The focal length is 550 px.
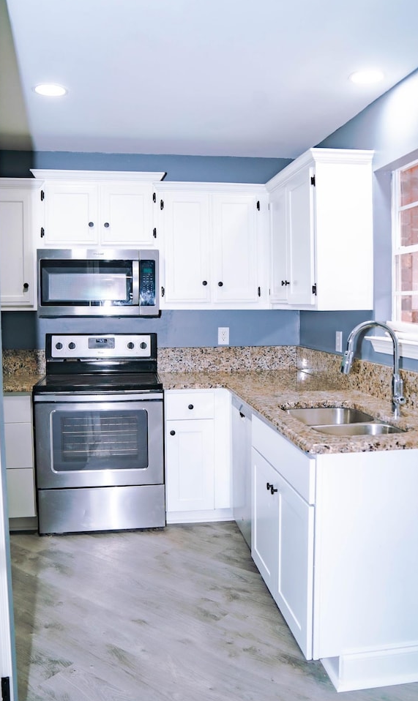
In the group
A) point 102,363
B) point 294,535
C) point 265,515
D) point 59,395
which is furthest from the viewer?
point 102,363

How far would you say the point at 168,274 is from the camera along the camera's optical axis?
352cm

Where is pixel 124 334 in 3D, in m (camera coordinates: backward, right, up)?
(-3.69, -0.57, 0.11)

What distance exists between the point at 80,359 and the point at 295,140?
1.98m

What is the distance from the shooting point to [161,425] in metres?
3.20

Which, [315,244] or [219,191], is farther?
[219,191]

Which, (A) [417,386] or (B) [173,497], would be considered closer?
(A) [417,386]

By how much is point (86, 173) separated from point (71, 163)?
33cm

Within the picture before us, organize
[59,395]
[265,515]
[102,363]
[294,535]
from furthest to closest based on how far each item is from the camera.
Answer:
[102,363]
[59,395]
[265,515]
[294,535]

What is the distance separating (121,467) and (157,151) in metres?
2.06

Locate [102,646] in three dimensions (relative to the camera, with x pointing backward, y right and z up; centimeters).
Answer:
(-219, -43, -118)

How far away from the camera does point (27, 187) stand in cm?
335

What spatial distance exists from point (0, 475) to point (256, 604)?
152 cm

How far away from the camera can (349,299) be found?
9.17 ft

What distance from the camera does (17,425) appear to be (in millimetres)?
3153

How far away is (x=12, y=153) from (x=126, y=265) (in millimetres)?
1100

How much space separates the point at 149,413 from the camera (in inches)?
125

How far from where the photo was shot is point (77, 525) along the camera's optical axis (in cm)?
320

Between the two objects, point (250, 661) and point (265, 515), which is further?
point (265, 515)

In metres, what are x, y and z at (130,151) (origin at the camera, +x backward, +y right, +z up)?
(-3.59, -0.52, 1.32)

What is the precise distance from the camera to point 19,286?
3.41 m

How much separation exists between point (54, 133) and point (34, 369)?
1.52 metres

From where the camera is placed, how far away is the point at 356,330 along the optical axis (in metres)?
2.19
